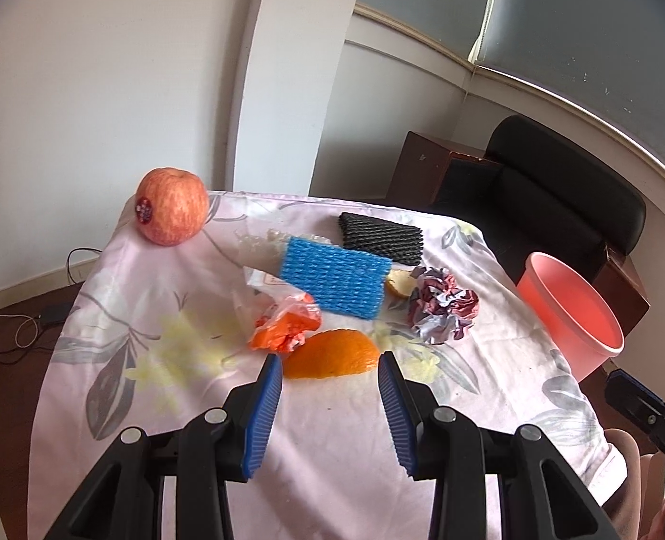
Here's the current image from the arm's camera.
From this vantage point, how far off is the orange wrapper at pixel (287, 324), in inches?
About 7.5in.
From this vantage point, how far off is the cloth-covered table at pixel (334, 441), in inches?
About 6.5in.
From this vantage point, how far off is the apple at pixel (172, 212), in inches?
About 9.6in.
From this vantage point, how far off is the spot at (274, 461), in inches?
About 5.7in.
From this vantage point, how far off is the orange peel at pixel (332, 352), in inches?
About 7.9in.
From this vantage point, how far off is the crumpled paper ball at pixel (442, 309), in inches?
About 10.0in.
